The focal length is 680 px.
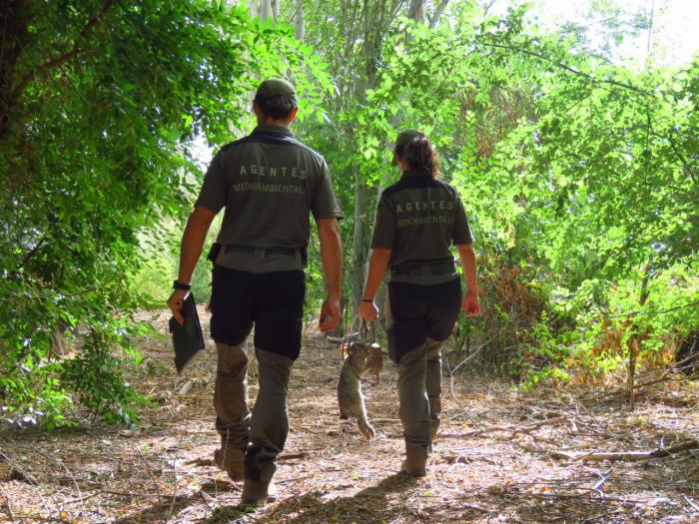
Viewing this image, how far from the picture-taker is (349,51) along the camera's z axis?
13.6 m

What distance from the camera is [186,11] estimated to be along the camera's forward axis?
367 cm

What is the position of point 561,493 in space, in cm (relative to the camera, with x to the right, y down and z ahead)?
(111, 121, 354)

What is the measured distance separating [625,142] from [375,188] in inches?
309

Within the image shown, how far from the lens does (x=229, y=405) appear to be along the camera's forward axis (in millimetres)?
3496

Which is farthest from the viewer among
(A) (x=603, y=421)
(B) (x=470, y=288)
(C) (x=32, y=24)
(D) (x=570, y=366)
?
(D) (x=570, y=366)

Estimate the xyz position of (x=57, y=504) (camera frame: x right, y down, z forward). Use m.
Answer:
(-1.40, 1.17, 3.25)

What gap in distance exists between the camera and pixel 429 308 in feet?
13.0

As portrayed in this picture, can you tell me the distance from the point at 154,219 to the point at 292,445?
1.94m

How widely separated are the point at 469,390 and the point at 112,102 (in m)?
5.63

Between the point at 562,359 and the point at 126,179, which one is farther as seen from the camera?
the point at 562,359

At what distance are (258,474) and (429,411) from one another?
1264mm

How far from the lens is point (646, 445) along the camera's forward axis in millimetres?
4602

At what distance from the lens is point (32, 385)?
451 cm

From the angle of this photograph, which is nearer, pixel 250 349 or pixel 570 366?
pixel 570 366

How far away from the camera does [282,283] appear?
3.36 metres

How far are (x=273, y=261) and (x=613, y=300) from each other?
3.73 meters

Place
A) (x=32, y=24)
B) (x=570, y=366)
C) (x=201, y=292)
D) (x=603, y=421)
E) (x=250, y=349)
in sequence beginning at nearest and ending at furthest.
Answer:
(x=32, y=24)
(x=603, y=421)
(x=570, y=366)
(x=250, y=349)
(x=201, y=292)

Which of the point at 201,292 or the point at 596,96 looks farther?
the point at 201,292

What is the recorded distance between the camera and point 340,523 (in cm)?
321

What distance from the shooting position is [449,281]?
4039mm

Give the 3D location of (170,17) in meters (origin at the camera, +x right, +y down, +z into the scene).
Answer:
(-0.96, -1.31, 3.62)

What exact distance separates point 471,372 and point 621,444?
14.0 ft
